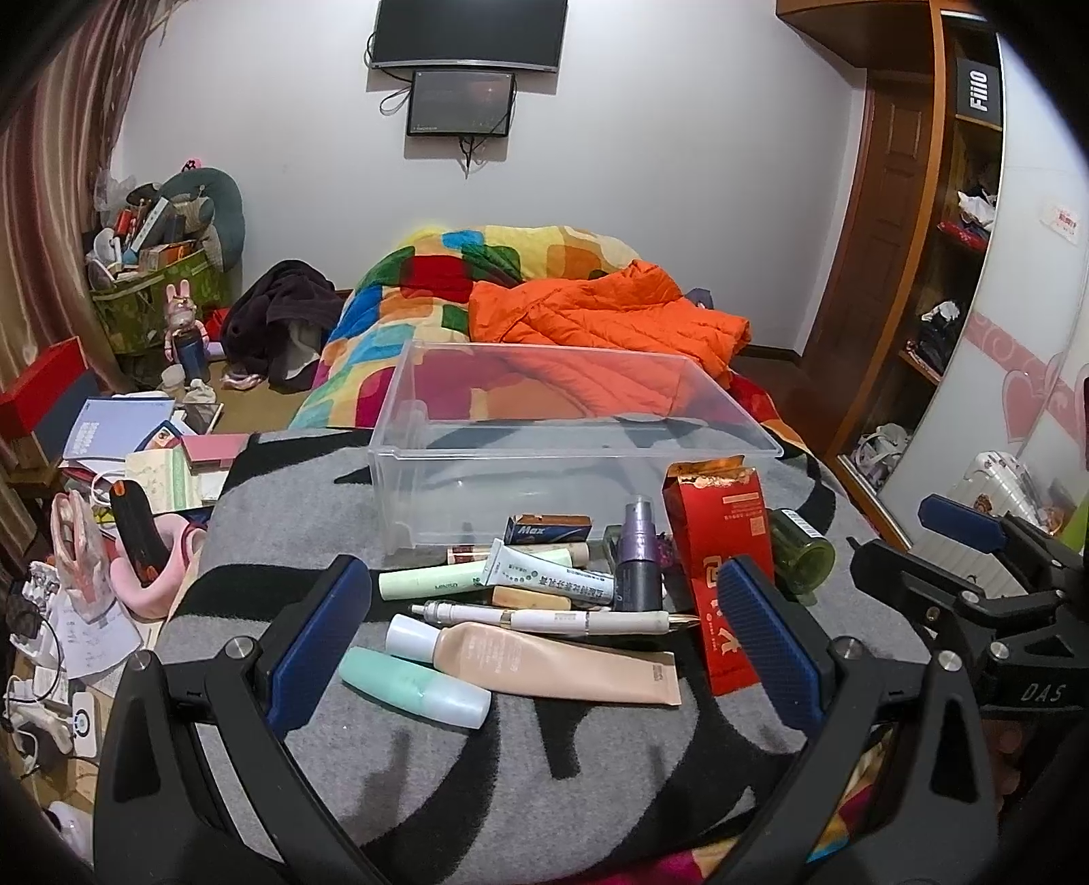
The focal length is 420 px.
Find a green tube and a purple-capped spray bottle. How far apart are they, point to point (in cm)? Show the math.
Green tube: at (428, 583), depth: about 20.9 cm
Purple-capped spray bottle: at (638, 559), depth: about 21.2 cm
Offset across the image: about 11.3 cm
Depth offset = 21.2 - 20.9 = 0.3 cm
Total distance = sqrt(offset across the image^2 + depth offset^2) = sqrt(11.3^2 + 0.3^2) = 11.3 cm
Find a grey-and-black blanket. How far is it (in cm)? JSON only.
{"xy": [544, 748], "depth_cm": 14.9}
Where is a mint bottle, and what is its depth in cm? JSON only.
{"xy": [415, 684], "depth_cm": 15.7}
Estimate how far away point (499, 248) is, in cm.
91.6
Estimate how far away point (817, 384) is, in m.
2.106
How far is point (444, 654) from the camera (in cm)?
17.3
